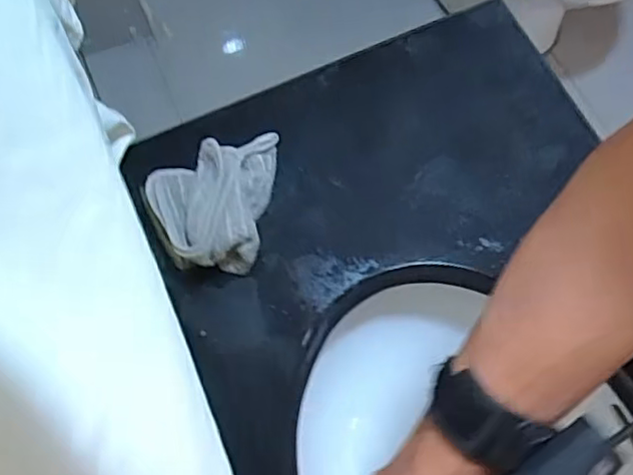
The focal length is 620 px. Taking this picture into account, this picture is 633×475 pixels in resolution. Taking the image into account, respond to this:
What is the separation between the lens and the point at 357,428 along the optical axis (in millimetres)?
579

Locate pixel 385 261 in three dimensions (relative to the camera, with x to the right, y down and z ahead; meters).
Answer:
(0.063, 0.021, 0.565)

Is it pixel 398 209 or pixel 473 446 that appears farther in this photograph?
pixel 398 209

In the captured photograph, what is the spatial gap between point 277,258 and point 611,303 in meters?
0.319

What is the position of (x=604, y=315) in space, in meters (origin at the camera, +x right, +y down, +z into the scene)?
(0.142, 0.038, 0.304)

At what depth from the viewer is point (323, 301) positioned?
21.81 inches

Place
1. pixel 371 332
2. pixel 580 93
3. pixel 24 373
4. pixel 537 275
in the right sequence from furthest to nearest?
1. pixel 580 93
2. pixel 371 332
3. pixel 537 275
4. pixel 24 373

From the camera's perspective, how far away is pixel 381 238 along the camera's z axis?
575mm

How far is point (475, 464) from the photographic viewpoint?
33.0 cm

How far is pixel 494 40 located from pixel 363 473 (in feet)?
1.477

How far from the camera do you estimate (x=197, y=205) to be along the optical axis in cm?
54.1

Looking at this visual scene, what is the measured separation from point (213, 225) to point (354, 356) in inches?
7.35

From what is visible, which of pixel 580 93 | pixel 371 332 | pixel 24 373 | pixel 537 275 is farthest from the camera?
pixel 580 93

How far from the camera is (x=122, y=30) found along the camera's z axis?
1.566 m

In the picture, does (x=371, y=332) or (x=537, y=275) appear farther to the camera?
(x=371, y=332)

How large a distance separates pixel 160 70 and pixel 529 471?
63.84 inches

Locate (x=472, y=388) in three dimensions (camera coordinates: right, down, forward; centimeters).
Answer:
(8.3, 8.0, 32.9)

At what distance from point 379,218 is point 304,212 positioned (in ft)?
0.229

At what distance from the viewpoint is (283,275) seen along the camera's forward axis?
1.843 ft

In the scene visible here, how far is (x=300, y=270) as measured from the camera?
1.849ft

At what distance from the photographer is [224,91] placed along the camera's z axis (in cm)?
190.6

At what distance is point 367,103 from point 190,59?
4.163 feet

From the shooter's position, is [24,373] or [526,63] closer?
[24,373]
